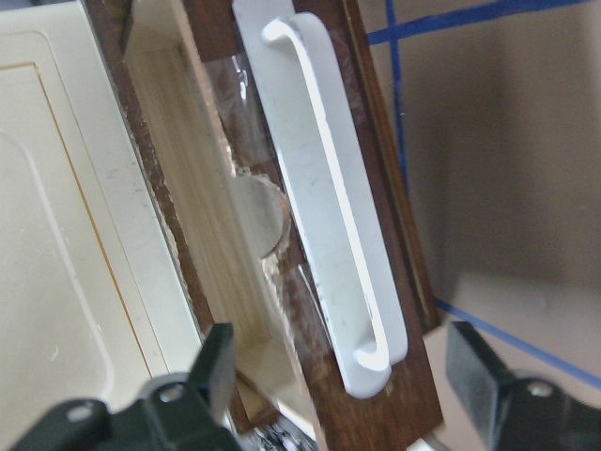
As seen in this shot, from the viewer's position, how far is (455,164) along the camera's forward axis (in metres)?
0.332

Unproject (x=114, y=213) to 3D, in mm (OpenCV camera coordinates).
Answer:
(-129, -7, 292)

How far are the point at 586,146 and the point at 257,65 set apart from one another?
18.5 centimetres

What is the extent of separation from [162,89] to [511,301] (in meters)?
0.294

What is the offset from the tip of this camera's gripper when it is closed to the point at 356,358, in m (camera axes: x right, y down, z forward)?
(0.012, 0.027, 0.056)

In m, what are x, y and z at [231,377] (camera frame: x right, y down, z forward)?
(-0.019, 0.037, 0.107)

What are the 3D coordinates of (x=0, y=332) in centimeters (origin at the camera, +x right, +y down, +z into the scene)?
(-18.6, 6.5, 26.4)

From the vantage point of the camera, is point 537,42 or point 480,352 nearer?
point 480,352

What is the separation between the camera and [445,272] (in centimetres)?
38.1

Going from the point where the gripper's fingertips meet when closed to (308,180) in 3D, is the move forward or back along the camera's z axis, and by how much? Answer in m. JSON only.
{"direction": "forward", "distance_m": 0.042}

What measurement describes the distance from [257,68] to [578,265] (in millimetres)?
226

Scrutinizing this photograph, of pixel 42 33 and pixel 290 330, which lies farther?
pixel 42 33

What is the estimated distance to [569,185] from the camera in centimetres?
25.9

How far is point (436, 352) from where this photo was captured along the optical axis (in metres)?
0.122

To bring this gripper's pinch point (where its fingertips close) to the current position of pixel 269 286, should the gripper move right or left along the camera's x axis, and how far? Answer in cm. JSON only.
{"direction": "left", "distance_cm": 2.9}

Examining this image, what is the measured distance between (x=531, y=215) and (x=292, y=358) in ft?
0.611

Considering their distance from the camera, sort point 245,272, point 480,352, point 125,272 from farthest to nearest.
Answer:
point 245,272, point 125,272, point 480,352

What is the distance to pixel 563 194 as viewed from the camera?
264 millimetres

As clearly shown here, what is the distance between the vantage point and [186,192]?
0.306m

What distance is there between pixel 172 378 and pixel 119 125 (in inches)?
9.03

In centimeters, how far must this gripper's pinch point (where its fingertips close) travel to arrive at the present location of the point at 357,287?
5.7

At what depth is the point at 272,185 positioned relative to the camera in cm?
20.1

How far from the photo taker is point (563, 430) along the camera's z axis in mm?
93

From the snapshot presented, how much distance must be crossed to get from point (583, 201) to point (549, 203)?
0.021 meters

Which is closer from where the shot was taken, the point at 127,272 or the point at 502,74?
the point at 502,74

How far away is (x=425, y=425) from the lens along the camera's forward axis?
245mm

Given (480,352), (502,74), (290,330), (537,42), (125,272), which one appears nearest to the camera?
(480,352)
